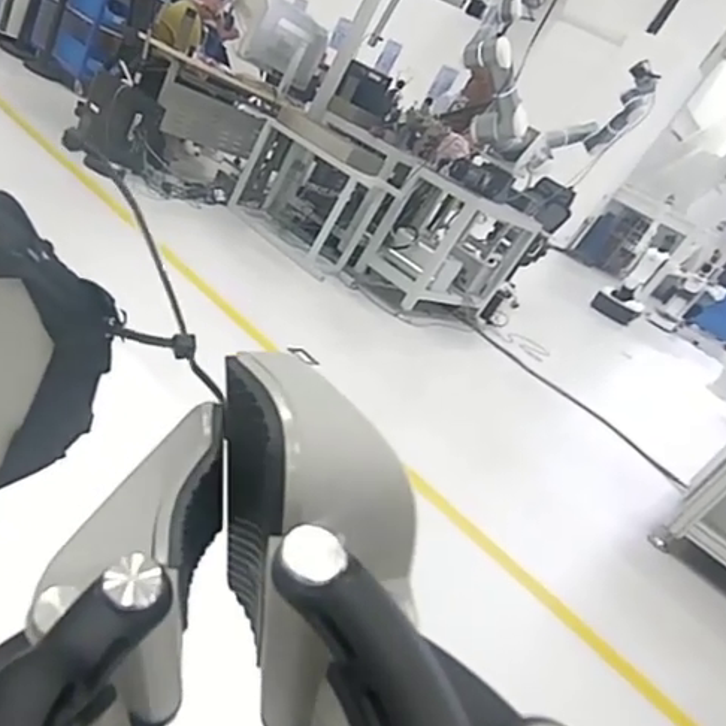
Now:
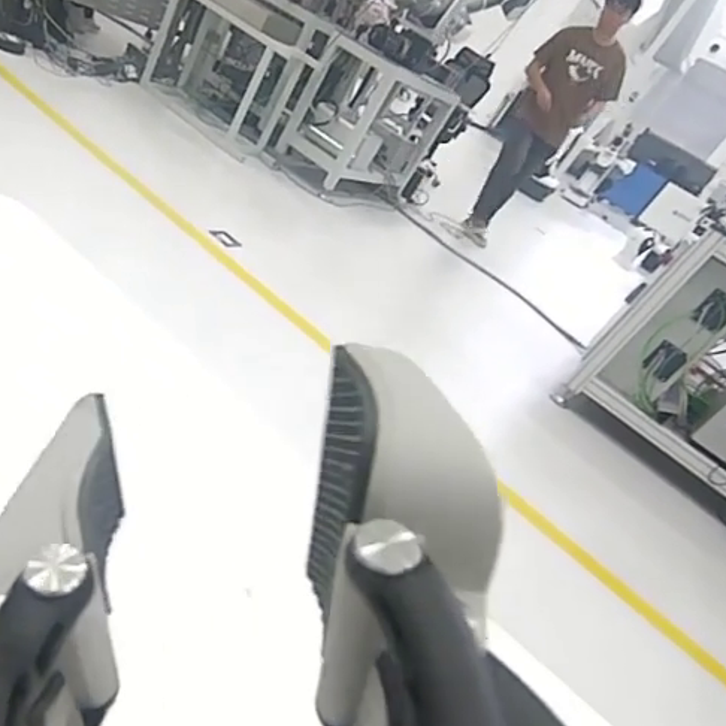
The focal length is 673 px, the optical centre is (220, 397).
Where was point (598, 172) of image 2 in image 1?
[686, 297]
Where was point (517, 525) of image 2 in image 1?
[615, 683]
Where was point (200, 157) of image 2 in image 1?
[281, 276]
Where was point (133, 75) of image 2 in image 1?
[222, 198]
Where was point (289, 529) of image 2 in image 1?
out of view
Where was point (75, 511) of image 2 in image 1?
moved
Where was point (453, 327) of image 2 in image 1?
[535, 455]
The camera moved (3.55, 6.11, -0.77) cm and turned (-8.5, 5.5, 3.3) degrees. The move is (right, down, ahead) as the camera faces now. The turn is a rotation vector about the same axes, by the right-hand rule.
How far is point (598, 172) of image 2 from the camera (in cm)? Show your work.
In image 1: (686, 297)
Lens distortion: small
With the camera's turn undone = (686, 297) rotated by (8.5, -5.5, -3.3) degrees = (601, 176)
Disparity in y = 176 - 172 = 4 px, too small to triangulate
Depth by eye ≈ 595.8 cm
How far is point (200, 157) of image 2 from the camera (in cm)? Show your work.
In image 1: (281, 276)
Lens distortion: small
With the camera's turn undone = (281, 276) rotated by (8.5, -5.5, -3.3) degrees = (207, 168)
Disparity in y = 168 - 157 = 11 px
Pixels from centre = 168 - 397 = -229 px
Depth = (focal length × move down - pixels from centre × move ahead) / disparity = (673 × 6.11 - (-229) × (-0.77)) / 11 = (4112.03 - 176.33) / 11 = 3935.7 / 11 = 357.8 cm
